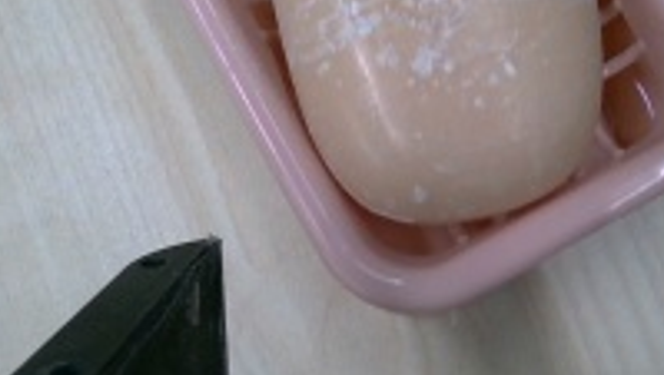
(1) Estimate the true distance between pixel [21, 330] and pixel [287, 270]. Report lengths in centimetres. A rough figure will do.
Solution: That's roughly 6 cm.
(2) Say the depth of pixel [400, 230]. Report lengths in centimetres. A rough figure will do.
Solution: The camera is 13 cm from pixel [400, 230].
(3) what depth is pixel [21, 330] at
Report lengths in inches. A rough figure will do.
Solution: Roughly 7 in from the viewpoint.
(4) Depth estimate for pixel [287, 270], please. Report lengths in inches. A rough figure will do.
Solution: 6 in, roughly.
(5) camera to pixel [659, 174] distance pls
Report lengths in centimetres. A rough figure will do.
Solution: I'd say 12 cm.
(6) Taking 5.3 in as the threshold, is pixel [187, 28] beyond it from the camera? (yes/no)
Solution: Yes
